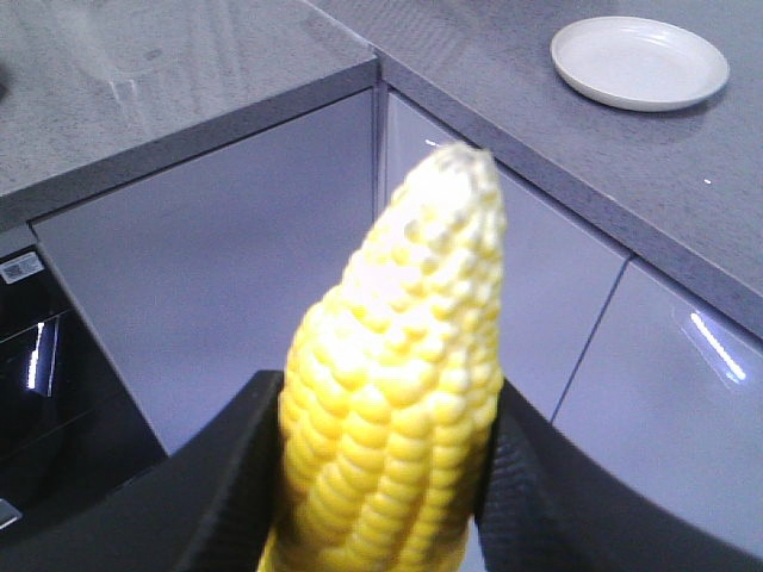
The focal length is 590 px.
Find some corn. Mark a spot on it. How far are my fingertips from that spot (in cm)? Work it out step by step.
Where the fingertips would meet: pixel (383, 411), depth ≈ 12.0 cm
Corn: pixel (396, 378), depth ≈ 9.1 cm
Ahead = object depth - fingertip depth = 9.1 - 12.0 = -2.9 cm
Right of the fingertips ≈ 0.2 cm
Down from the fingertips ≈ -1.2 cm
Distance = sqrt(ahead^2 + right^2 + down^2) = sqrt((-2.9)^2 + 0.2^2 + (-1.2)^2) = 3.1 cm
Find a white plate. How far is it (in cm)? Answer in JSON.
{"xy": [639, 64], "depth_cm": 73.1}
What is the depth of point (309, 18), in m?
0.834
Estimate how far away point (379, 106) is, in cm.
84.5
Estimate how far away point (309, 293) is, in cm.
105.0
